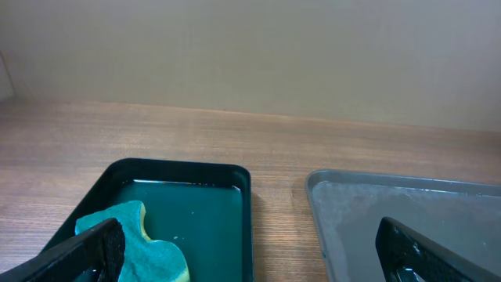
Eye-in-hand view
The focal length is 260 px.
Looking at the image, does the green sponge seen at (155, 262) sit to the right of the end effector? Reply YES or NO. NO
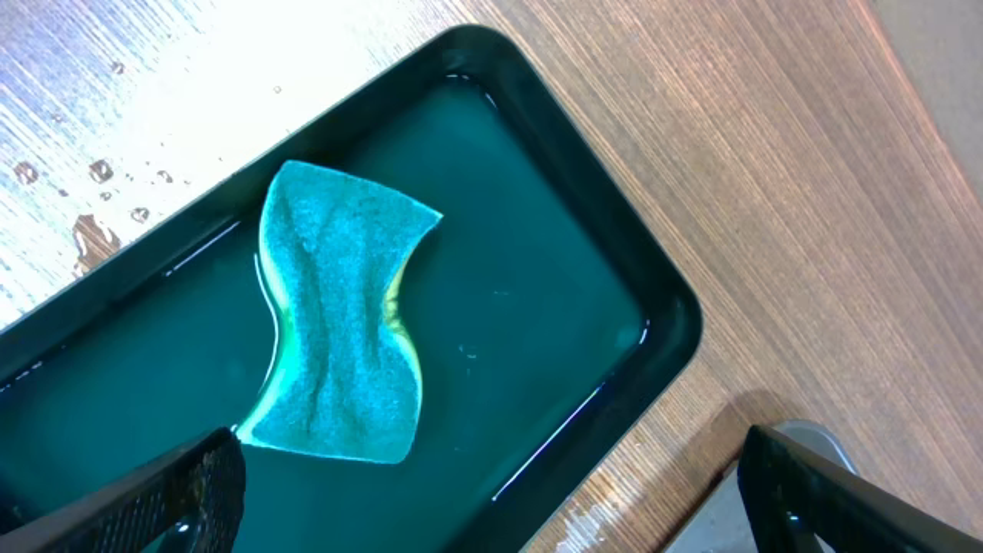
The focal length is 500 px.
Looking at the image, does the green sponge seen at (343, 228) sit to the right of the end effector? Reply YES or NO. NO
